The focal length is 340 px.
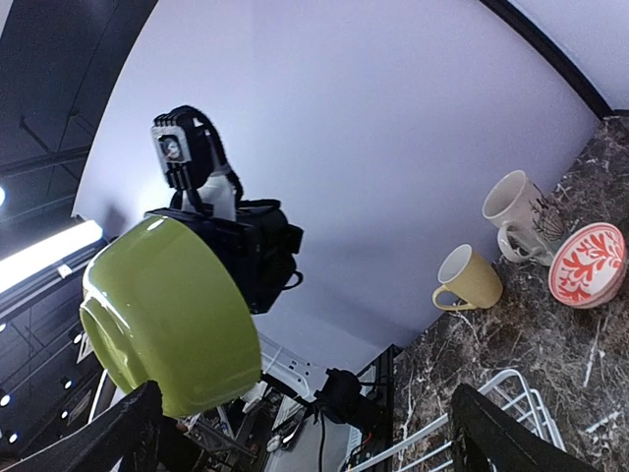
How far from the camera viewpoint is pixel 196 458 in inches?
94.84

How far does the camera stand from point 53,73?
1.931 m

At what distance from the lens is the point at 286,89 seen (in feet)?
2.029

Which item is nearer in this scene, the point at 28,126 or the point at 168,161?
the point at 168,161

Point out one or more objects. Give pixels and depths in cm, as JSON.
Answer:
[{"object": "cream mug", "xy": [513, 205], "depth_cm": 39.6}, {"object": "lime bowl", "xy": [167, 315], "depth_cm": 12.0}]

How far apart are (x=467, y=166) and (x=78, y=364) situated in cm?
566.1

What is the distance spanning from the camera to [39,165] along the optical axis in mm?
2226

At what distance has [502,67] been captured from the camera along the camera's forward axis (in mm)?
518

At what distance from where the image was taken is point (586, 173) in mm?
446

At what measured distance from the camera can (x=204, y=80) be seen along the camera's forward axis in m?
0.640

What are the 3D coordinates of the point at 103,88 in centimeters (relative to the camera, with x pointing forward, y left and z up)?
(250.6, 185.2, 136.4)

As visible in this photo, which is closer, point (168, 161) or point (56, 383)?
point (168, 161)

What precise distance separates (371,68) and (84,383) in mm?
5831

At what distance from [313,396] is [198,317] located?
48.6cm

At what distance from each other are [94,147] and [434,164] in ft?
2.689

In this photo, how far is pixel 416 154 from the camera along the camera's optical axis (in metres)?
0.609

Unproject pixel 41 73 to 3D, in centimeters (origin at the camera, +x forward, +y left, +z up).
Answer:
(182.8, 203.1, 125.8)

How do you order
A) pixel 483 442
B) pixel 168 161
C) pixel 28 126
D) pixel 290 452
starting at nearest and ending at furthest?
1. pixel 483 442
2. pixel 168 161
3. pixel 290 452
4. pixel 28 126
